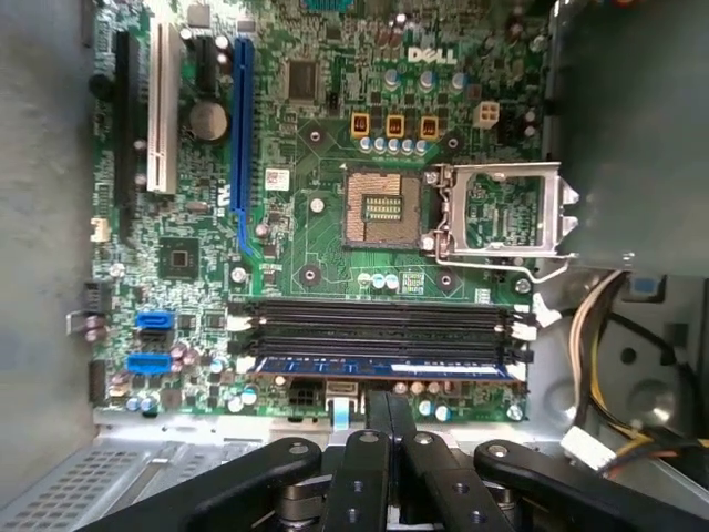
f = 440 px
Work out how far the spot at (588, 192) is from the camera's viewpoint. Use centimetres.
Estimated at 20.7 cm.
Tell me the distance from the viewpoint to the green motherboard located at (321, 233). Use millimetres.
Depth: 239 mm.
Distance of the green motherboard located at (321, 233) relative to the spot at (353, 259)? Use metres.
Straight line: 0.023 m.
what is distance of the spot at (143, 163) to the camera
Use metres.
About 0.226 m from the camera.
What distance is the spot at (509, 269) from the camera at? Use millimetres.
Estimated at 223 mm.
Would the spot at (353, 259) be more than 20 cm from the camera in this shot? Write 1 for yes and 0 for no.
1
